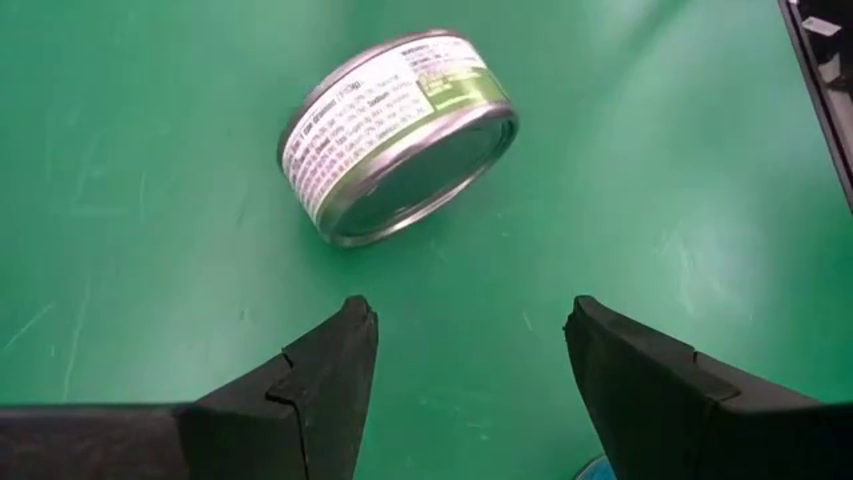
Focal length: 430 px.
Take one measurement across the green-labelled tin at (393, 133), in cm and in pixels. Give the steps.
Real span: about 7.7 cm
Opposite edges: (298, 197), (488, 70)
Span in the image = sqrt((488 - 298)^2 + (197 - 70)^2) = 229 px
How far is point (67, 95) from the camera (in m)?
0.183
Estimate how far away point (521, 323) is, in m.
0.202
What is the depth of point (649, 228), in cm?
24.4
